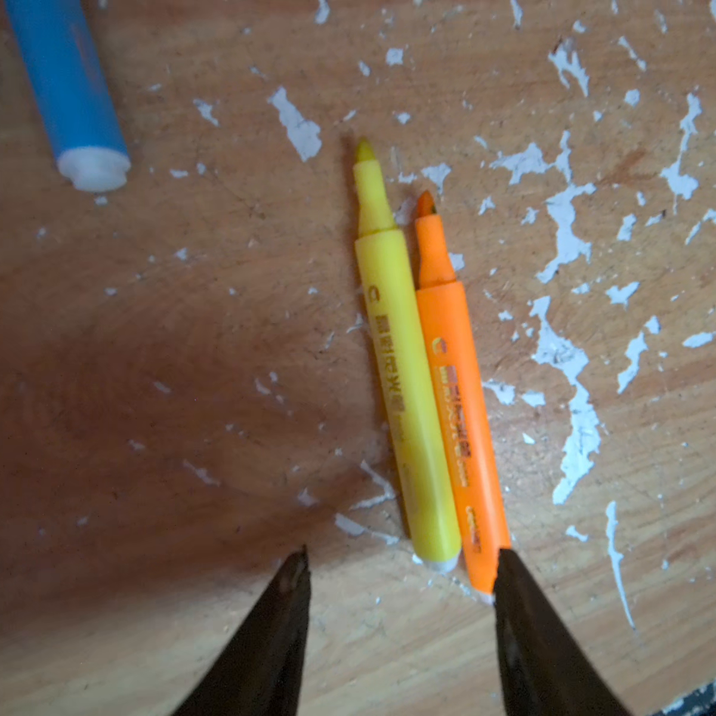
(1) Coming at the yellow pen @ <382, 249> from the same side as the translucent colourless plastic cap @ <96, 167>: is that the left or right in the camera image?
Solution: left
(2) In the camera image, is it false that the blue pen @ <60, 58> isn't on the yellow pen @ <382, 249>'s right?
Solution: no
(3) Viewed upside down, would the blue pen @ <60, 58> look higher in the photo than the yellow pen @ <382, 249>?
Solution: no
